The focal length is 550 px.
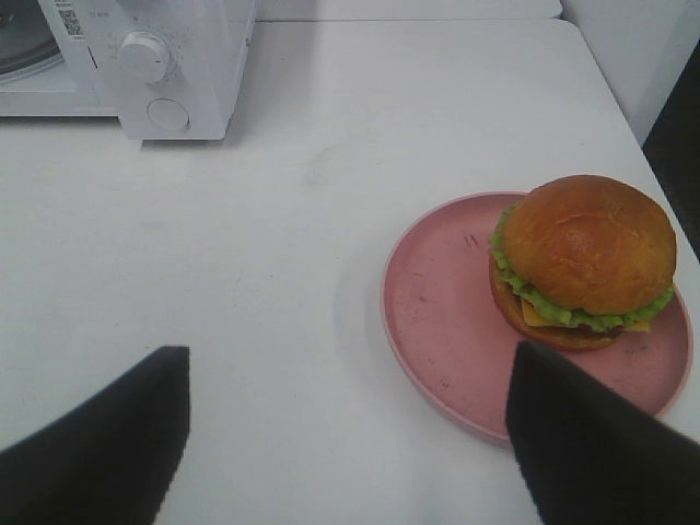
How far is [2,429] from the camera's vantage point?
357 millimetres

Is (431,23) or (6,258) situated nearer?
(6,258)

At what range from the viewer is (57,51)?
1.741ft

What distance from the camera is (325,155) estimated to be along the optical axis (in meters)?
0.52

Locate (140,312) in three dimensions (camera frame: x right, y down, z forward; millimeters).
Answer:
(-158, 53, 413)

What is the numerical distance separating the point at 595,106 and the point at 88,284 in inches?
20.00

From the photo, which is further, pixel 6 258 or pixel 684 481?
pixel 6 258

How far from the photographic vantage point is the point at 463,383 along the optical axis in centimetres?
36.7

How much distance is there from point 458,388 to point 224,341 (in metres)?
0.17

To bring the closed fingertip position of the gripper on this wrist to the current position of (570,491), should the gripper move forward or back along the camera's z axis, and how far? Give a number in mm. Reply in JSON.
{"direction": "back", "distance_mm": 26}

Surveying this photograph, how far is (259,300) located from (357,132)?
214 millimetres

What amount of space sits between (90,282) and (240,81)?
0.26 meters

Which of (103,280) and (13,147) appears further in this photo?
(13,147)

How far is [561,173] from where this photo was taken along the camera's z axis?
50.3cm

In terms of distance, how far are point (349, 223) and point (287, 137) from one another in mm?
132

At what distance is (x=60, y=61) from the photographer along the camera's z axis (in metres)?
0.51

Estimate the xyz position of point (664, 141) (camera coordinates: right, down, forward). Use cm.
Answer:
(31.8, -10.1, 55.8)

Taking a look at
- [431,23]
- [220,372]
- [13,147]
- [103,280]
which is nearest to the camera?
[220,372]

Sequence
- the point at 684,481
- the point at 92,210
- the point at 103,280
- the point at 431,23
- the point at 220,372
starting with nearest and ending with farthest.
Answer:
the point at 684,481 → the point at 220,372 → the point at 103,280 → the point at 92,210 → the point at 431,23

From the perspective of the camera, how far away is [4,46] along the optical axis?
0.54 m

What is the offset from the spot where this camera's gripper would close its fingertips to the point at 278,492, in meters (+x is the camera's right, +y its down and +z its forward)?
(-0.043, 0.119, 0.208)

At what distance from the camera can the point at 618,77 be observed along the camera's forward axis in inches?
22.72

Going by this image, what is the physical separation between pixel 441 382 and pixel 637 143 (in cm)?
32.7

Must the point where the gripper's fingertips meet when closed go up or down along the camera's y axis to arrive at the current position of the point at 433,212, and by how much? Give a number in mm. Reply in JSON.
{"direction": "up", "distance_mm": 54}

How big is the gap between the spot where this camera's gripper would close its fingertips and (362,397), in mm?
256

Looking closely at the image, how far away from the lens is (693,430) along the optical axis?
35.0cm

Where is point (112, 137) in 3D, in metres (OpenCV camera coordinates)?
(-0.236, -0.103, 0.546)
